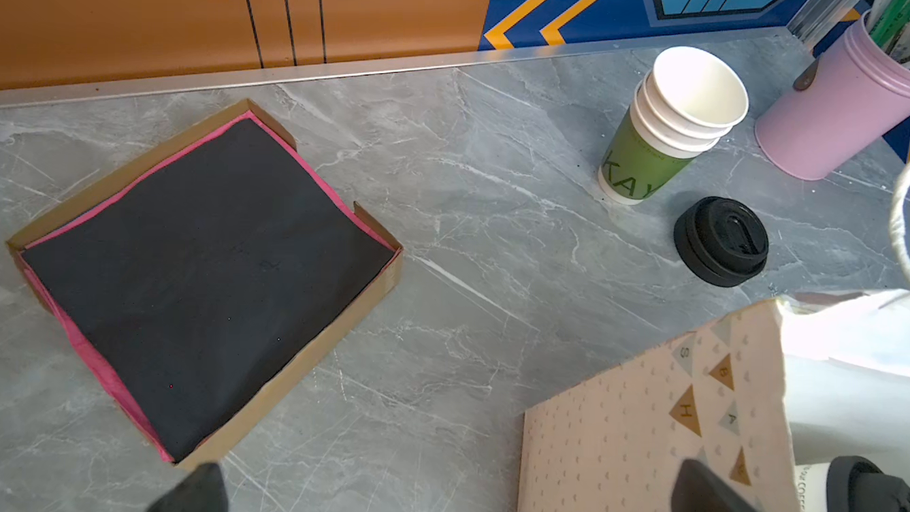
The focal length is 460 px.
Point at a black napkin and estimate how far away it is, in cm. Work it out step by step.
Position in the image: (210, 272)
Endpoints: (149, 175), (287, 361)
Size in pixels = √((287 − 149)² + (361 − 175)²) = 232 px
Actual size ≈ 19.1 cm
Depth = focal length × actual size / size in pixels = 460 × 19.1 / 232 = 37.9 cm
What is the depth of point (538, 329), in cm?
42.5
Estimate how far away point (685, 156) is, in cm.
42.8
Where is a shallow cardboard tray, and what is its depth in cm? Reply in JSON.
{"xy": [302, 368], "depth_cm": 34.8}
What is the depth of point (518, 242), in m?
0.466
